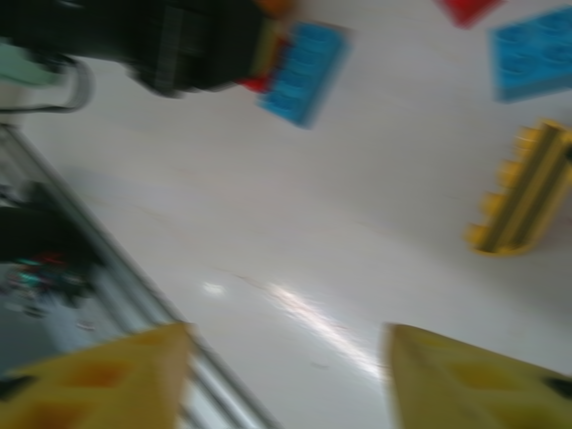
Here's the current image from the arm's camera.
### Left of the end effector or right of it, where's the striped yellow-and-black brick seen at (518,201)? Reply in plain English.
To bring the tool in line with the striped yellow-and-black brick seen at (518,201), nudge it right.

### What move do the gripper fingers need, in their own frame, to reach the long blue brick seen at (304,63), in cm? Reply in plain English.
The TCP reaches the long blue brick seen at (304,63) after a tool-frame translation of 1.0 cm to the right, 5.8 cm up and 18.0 cm forward.

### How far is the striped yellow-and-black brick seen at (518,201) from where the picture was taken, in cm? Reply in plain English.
From the lens, the striped yellow-and-black brick seen at (518,201) is about 14.6 cm away.

